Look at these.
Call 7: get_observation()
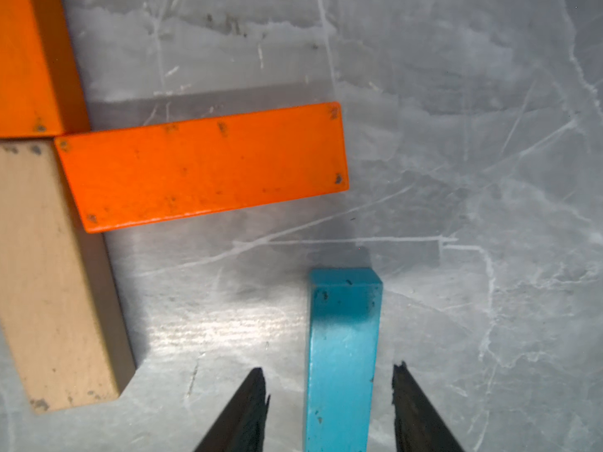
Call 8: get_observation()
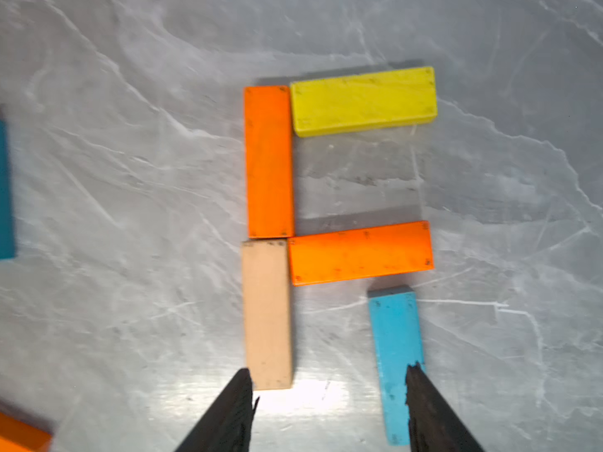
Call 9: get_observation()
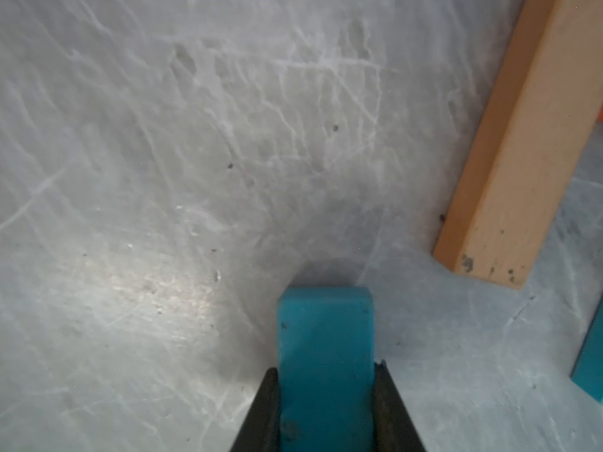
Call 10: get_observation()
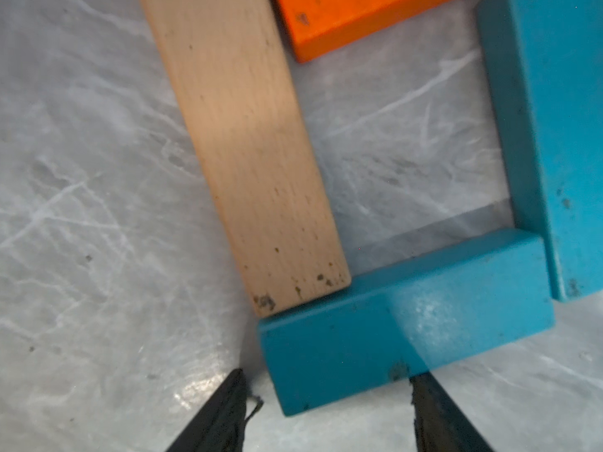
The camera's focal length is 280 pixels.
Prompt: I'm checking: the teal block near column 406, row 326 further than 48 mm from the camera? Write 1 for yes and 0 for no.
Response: 1

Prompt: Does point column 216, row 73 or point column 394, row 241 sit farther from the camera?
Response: point column 394, row 241

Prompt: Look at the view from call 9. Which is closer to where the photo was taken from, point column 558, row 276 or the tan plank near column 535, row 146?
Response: the tan plank near column 535, row 146

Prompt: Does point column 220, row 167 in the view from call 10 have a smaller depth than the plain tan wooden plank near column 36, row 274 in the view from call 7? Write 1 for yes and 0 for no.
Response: 1

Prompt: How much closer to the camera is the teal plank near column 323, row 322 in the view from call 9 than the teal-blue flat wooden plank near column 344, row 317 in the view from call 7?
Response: 25 mm

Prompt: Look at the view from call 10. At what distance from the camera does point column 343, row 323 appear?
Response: approx. 81 mm

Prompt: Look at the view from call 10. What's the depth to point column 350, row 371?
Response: approx. 83 mm

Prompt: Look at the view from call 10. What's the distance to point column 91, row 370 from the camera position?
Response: approx. 104 mm

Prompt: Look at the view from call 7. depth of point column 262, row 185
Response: approx. 100 mm

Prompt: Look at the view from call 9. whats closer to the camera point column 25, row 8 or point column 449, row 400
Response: point column 25, row 8

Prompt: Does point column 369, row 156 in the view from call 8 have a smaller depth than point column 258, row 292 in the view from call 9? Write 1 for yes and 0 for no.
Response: 0

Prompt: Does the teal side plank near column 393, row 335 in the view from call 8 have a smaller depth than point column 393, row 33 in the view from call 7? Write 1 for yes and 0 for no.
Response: 0

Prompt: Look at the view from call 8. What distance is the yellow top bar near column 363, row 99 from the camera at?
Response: approx. 172 mm

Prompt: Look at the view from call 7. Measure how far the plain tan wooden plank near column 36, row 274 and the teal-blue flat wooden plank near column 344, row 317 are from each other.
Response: approx. 107 mm

